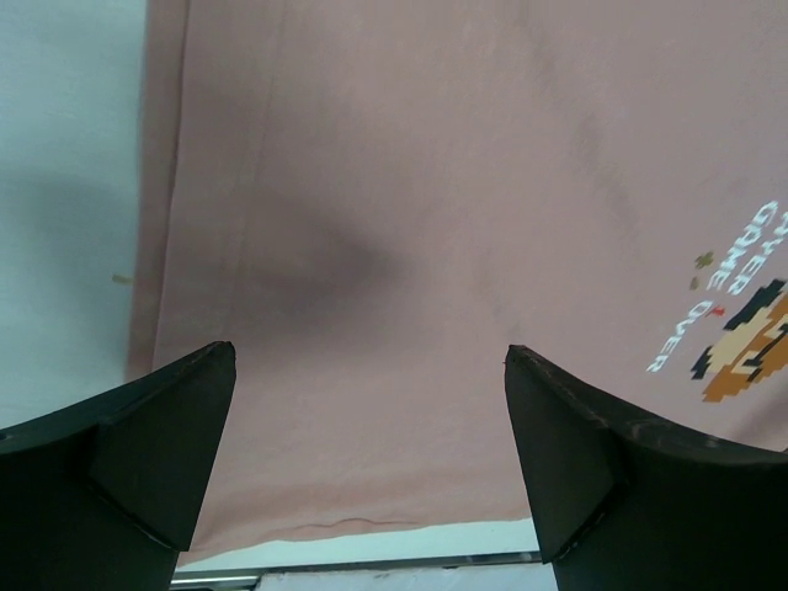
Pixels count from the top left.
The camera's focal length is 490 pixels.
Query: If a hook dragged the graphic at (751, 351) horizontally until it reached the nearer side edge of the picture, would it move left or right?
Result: Right
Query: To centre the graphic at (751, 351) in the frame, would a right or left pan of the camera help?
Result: Right
